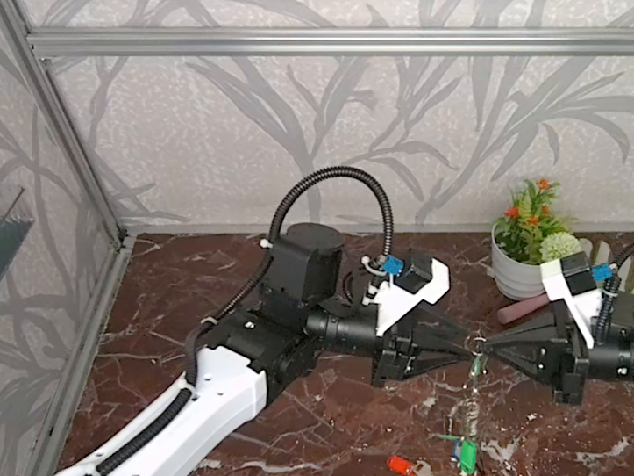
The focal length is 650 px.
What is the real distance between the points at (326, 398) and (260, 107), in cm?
49.4
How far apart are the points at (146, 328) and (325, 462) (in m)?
0.401
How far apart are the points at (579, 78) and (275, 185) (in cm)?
56.8
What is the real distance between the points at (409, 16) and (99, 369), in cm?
73.9
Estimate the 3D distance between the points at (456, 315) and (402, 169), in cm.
29.0
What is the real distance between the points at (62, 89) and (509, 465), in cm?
91.0
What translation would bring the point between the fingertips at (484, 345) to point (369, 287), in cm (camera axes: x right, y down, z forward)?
-12.0, -6.2, -6.6
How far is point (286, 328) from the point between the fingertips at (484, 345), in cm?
21.3
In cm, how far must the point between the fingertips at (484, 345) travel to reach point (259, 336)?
24.3
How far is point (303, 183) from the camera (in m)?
0.586
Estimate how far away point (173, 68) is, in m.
1.025
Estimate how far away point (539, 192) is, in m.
1.055
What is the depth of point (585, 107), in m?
1.092
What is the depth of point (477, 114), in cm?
110.3
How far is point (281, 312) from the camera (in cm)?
62.4
